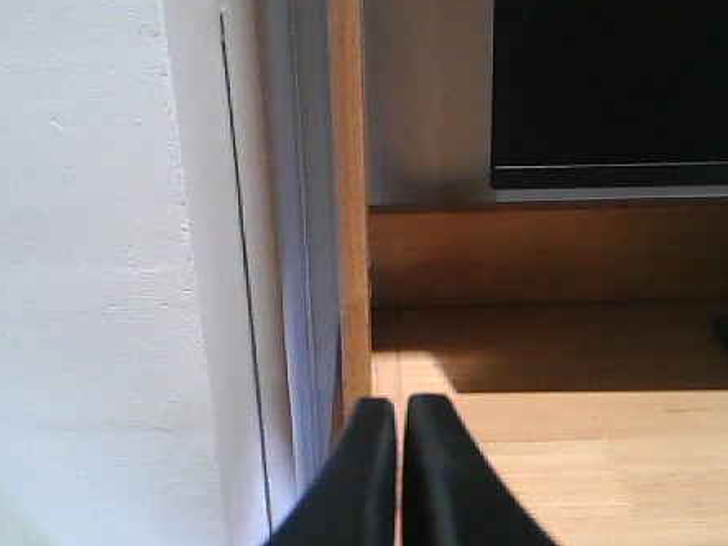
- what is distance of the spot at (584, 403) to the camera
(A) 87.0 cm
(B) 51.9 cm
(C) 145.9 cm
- B
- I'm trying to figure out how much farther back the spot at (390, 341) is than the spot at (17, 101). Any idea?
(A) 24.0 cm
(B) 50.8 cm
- A
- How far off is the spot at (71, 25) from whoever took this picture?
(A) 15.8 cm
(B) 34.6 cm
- B
